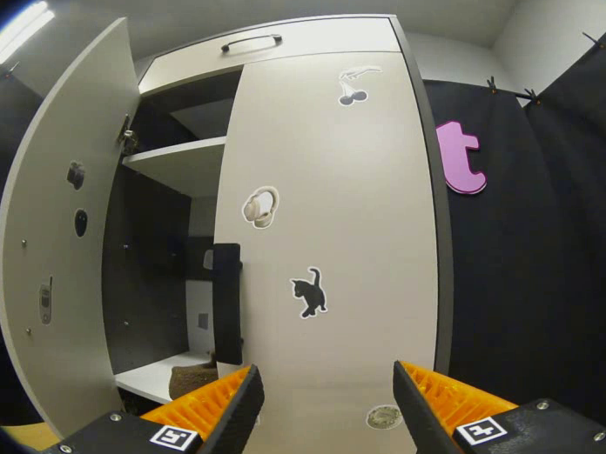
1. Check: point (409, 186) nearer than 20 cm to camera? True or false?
False.
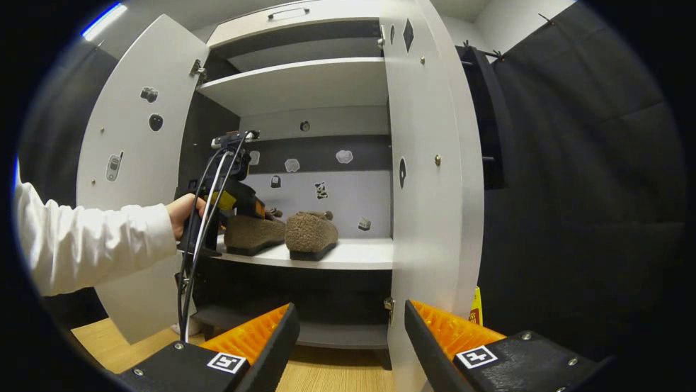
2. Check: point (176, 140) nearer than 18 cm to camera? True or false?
False.
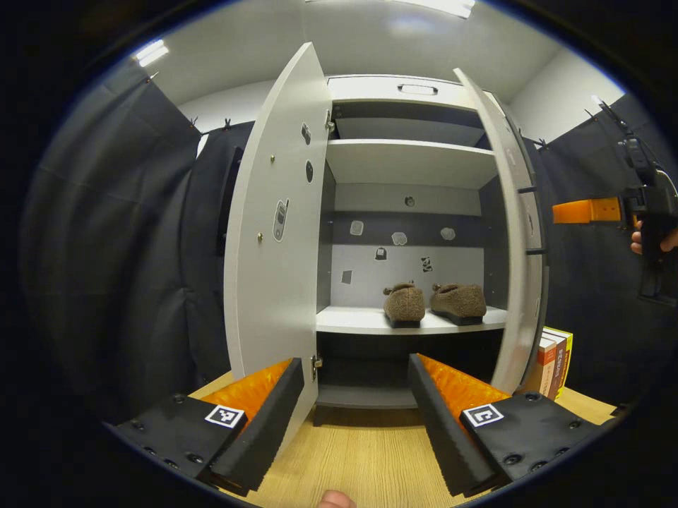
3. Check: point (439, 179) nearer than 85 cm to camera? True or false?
True.
